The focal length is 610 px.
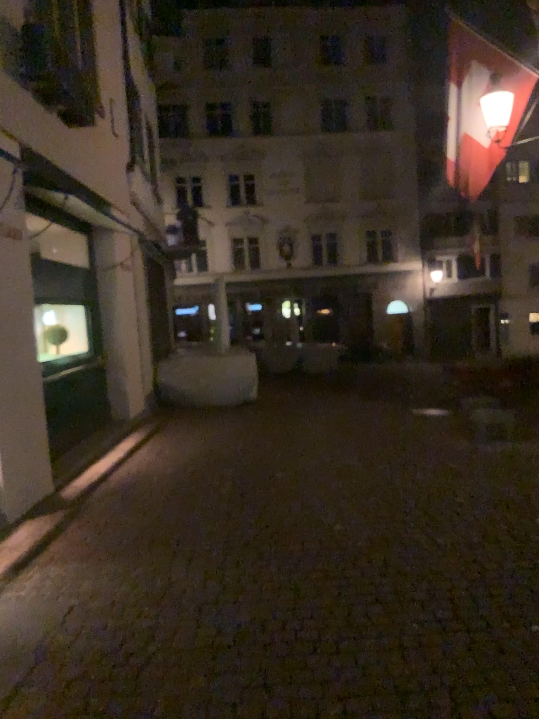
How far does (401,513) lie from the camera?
448 centimetres

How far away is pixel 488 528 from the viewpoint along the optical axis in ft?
13.6

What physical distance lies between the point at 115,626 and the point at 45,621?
374 mm

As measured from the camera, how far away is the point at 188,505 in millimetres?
4867

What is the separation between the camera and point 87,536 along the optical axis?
4.20 meters

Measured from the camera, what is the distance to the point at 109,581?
350 centimetres

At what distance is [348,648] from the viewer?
8.91 ft

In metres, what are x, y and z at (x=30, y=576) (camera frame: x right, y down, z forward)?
(-1.40, 1.33, 3.59)

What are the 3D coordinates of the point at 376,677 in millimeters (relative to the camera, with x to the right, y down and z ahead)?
(444, 1339, 2502)

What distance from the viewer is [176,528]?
4.37 metres

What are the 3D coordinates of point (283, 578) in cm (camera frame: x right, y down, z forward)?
(9, 130, 348)

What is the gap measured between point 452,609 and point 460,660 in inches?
17.7

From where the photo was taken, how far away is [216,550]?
3941 millimetres

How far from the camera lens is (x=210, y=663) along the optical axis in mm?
2668
